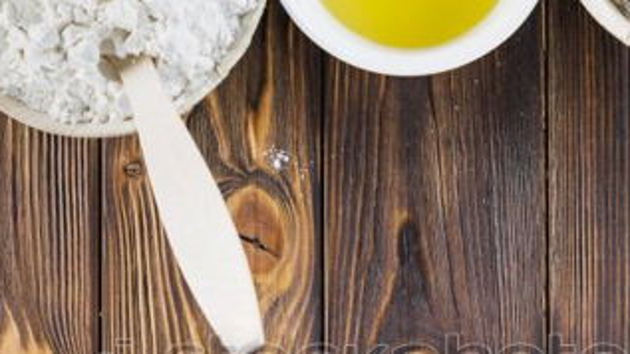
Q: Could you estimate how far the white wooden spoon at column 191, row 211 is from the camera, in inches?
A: 26.4
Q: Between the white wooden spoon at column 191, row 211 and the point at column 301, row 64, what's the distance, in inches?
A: 4.4
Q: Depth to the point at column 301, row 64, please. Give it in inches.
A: 29.6
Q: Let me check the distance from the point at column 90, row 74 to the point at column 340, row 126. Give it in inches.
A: 4.8
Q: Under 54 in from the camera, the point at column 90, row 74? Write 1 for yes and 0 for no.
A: 1
